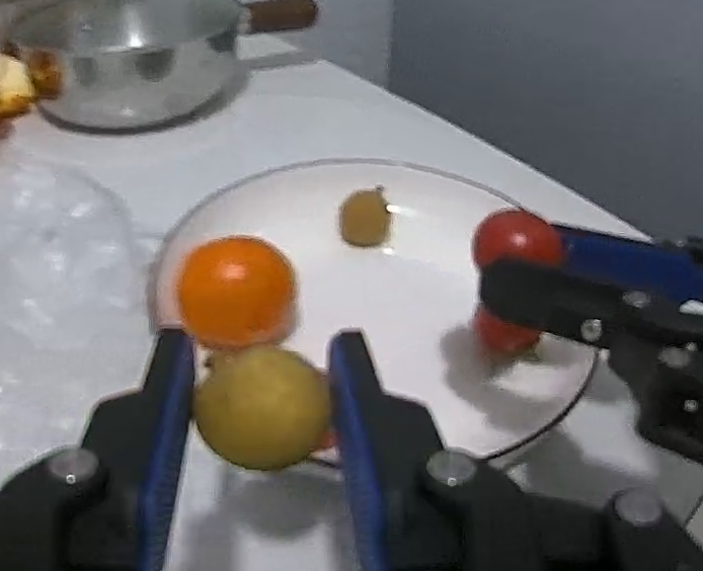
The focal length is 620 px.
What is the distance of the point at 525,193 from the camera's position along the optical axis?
0.357m

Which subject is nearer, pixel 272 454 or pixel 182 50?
pixel 272 454

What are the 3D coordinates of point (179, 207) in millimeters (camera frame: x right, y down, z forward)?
(-91, -41, 319)

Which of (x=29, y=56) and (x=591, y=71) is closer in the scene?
(x=29, y=56)

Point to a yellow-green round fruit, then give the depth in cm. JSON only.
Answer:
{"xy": [261, 406], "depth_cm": 11.4}

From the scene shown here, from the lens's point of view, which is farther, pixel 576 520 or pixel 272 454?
pixel 272 454

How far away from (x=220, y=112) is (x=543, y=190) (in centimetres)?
22.3

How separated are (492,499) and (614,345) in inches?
2.73

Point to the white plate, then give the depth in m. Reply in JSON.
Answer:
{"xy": [422, 189], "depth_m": 0.304}

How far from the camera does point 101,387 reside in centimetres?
20.5

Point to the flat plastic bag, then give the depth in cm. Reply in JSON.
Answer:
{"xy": [8, 301], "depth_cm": 21.7}

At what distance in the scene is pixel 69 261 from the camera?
8.92 inches

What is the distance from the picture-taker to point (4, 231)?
22.3 cm

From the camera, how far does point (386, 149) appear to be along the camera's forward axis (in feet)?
1.267

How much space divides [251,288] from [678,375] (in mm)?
147

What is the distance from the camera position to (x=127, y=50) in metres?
0.336

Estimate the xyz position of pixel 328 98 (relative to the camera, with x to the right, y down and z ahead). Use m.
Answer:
(-0.015, -0.137, 0.442)

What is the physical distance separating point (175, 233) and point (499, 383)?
14.3 centimetres

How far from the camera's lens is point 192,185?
336mm

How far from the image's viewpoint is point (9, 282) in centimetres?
21.9
